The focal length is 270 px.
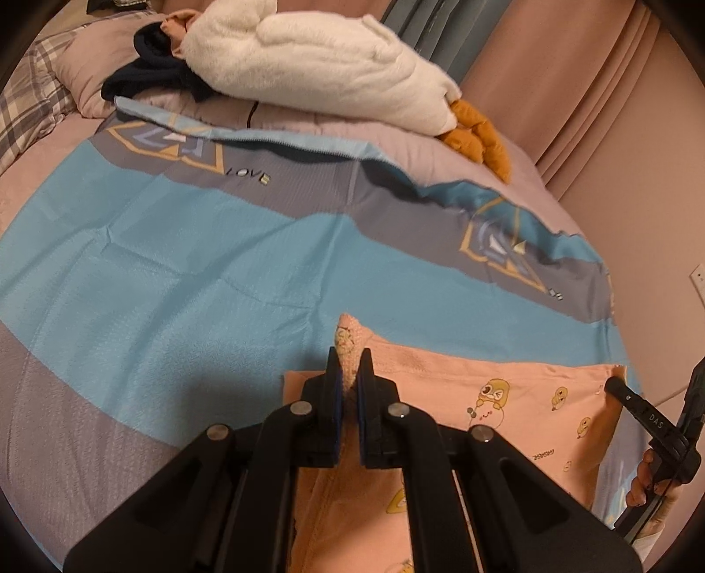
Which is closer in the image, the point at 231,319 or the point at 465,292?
the point at 231,319

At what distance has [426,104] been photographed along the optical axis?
39.9 centimetres

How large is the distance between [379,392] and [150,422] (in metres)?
0.15

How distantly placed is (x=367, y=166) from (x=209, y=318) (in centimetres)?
29.1

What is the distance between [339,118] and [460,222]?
261 mm

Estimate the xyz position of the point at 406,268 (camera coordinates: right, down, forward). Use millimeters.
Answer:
(60, -22, 302)

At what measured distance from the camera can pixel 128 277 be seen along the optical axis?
16.8 cm

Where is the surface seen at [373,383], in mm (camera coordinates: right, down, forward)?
(7, 34, 91)

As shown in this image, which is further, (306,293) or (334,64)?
(334,64)

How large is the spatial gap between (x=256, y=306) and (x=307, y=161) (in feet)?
0.82

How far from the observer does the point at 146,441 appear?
112 mm

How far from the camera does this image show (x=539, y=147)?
991 mm

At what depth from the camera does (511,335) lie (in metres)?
0.31

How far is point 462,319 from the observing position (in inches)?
11.34

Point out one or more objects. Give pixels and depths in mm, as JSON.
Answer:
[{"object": "white fluffy blanket", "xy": [318, 61], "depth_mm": 264}]

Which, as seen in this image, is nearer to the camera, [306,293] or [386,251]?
[306,293]

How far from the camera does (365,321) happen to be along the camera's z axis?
0.24 m

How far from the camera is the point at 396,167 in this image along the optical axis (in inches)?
13.87
